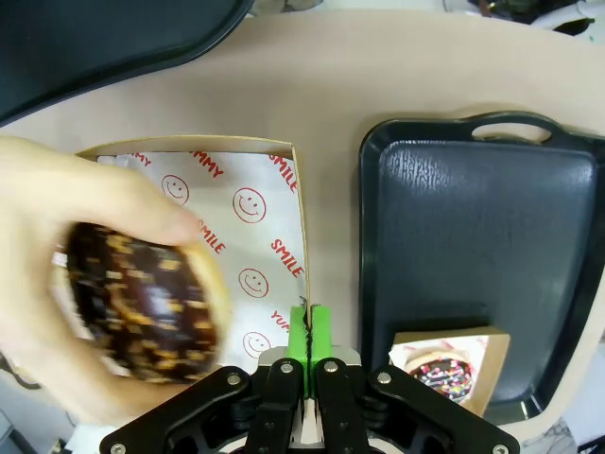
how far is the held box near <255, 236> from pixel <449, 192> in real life ~8.5 inches.
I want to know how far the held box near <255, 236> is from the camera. ~5.9 inches.
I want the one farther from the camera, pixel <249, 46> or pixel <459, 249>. Pixel <459, 249>.
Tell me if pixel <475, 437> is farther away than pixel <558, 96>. No.
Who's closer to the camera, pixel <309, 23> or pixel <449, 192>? Pixel <309, 23>.
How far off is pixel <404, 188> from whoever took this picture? ~11.8 inches.
